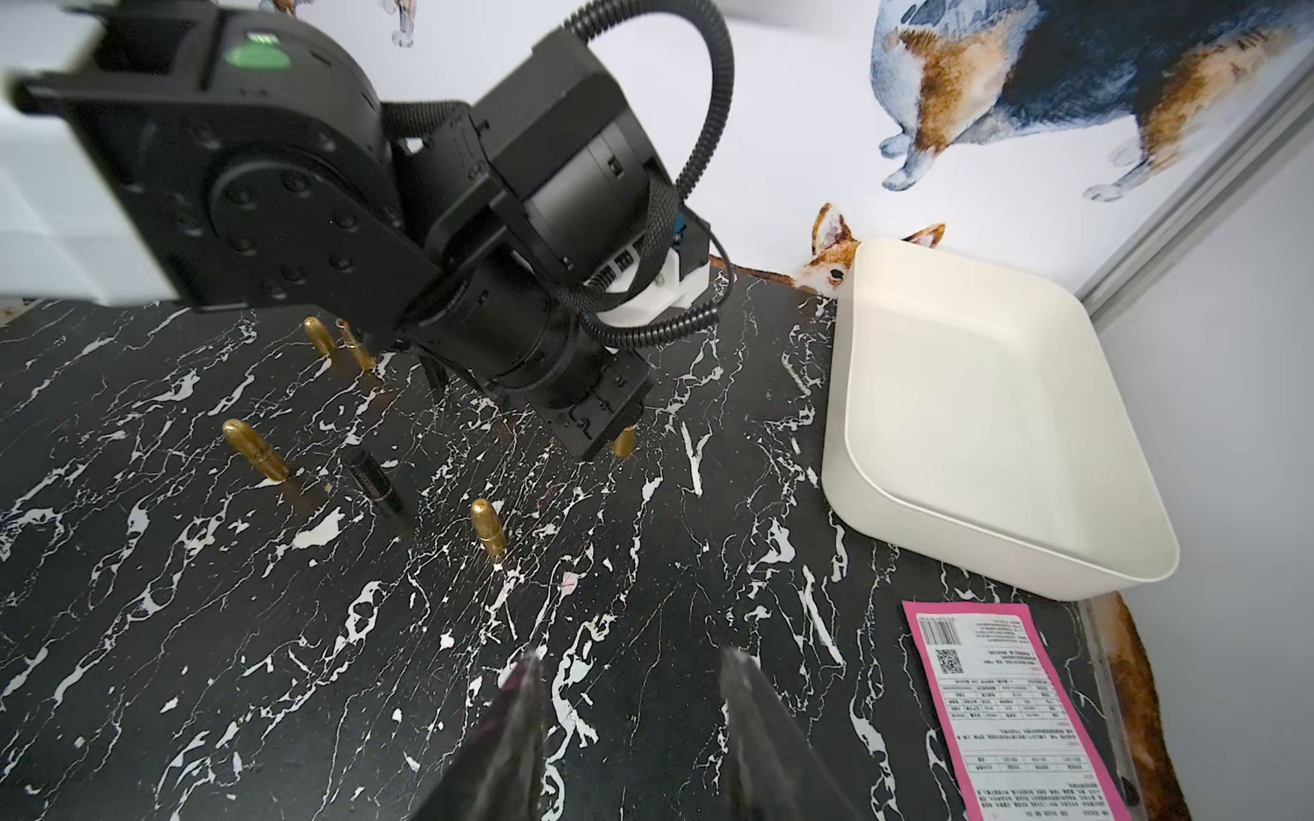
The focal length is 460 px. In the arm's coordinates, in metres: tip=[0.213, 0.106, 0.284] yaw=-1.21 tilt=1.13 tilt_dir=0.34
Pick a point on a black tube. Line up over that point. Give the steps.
Black tube: pixel (370, 482)
Spot straight below the gripper: (618, 763)
Gap right in the picture ≈ -0.201 m
Gap up in the picture ≈ 0.164 m
Picture right, in the arm's axes = (cos(yaw), sin(yaw)) = (cos(-1.21), sin(-1.21)) = (0.353, -0.936)
Picture up, in the arm's axes = (-sin(yaw), cos(yaw)) = (0.936, 0.353)
Move = gap right × picture right + gap up × picture up = -0.201 × (0.353, -0.936) + 0.164 × (0.936, 0.353) = (0.083, 0.246) m
Goal = tip + move = (0.213, 0.106) + (0.083, 0.246) = (0.296, 0.352) m
Length of the move = √(0.083² + 0.246²) = 0.260 m
Lined up to begin with (within 0.02 m)? 0.260 ≥ 0.02, so no
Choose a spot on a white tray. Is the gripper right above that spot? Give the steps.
White tray: pixel (995, 546)
Spot straight below the gripper: (618, 763)
Gap right in the picture ≈ 0.290 m
Gap up in the picture ≈ 0.130 m
Picture right, in the arm's axes = (cos(yaw), sin(yaw)) = (cos(-1.21), sin(-1.21)) = (0.353, -0.936)
Picture up, in the arm's axes = (-sin(yaw), cos(yaw)) = (0.936, 0.353)
Move = gap right × picture right + gap up × picture up = 0.290 × (0.353, -0.936) + 0.130 × (0.936, 0.353) = (0.224, -0.226) m
Goal = tip + move = (0.213, 0.106) + (0.224, -0.226) = (0.437, -0.120) m
Length of the move = √(0.224² + (-0.226)²) = 0.318 m
Lined up (within 0.02 m)? 0.318 ≥ 0.02, so no
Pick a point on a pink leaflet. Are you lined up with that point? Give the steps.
Pink leaflet: pixel (1009, 711)
Spot straight below the gripper: (618, 763)
Gap right in the picture ≈ 0.294 m
Gap up in the picture ≈ 0.033 m
Picture right, in the arm's axes = (cos(yaw), sin(yaw)) = (cos(-1.21), sin(-1.21)) = (0.353, -0.936)
Picture up, in the arm's axes = (-sin(yaw), cos(yaw)) = (0.936, 0.353)
Move = gap right × picture right + gap up × picture up = 0.294 × (0.353, -0.936) + 0.033 × (0.936, 0.353) = (0.135, -0.264) m
Goal = tip + move = (0.213, 0.106) + (0.135, -0.264) = (0.348, -0.158) m
Length of the move = √(0.135² + (-0.264)²) = 0.297 m
Lined up (within 0.02 m)? 0.297 ≥ 0.02, so no
